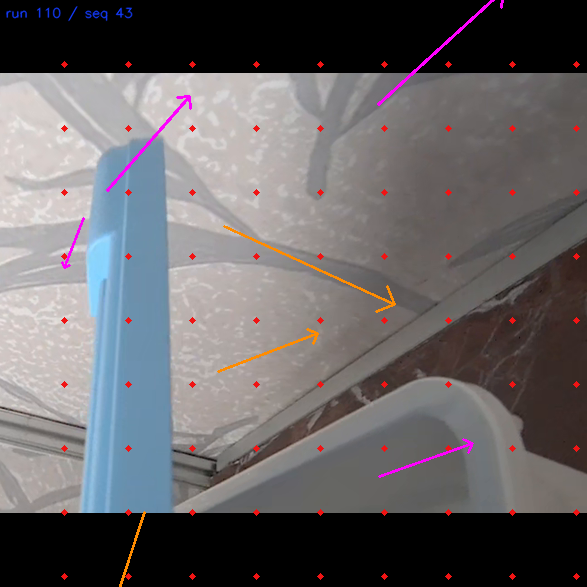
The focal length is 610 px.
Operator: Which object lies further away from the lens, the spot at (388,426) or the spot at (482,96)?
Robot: spot at (482,96)
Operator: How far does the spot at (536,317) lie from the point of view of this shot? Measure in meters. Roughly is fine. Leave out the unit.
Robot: 0.44
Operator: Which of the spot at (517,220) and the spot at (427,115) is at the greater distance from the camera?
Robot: spot at (517,220)
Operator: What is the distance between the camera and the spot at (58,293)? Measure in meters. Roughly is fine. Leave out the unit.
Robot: 0.52
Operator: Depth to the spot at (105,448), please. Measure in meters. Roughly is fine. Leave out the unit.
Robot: 0.08
